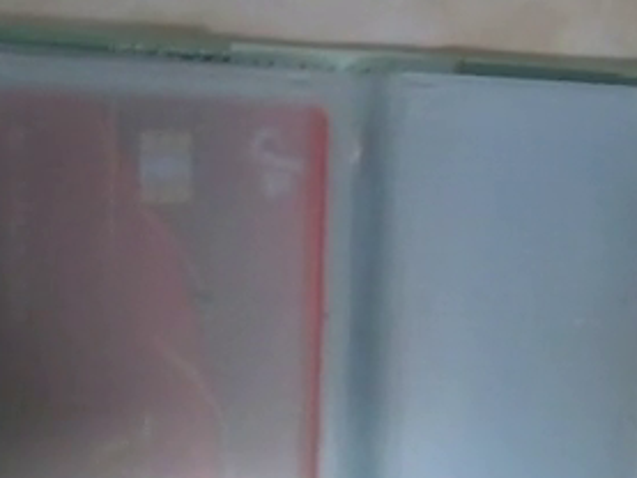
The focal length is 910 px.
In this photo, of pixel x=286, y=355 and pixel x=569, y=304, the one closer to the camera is pixel x=286, y=355.
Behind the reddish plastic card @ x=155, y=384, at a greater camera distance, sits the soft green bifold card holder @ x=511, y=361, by 3 cm.
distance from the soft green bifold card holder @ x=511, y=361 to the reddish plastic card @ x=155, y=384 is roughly 7 cm
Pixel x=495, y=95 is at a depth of 16 cm.
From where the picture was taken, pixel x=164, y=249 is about 14 cm away.
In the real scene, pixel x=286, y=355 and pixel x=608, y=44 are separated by 9 cm, point to point.
